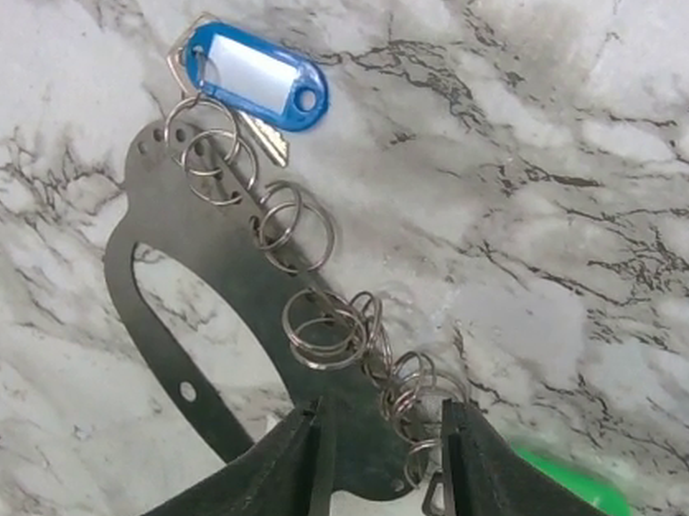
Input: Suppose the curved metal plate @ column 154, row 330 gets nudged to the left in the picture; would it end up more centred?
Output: no
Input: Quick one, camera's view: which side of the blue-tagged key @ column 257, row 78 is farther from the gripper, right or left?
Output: left
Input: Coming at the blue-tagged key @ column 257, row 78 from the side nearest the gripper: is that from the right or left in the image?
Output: right
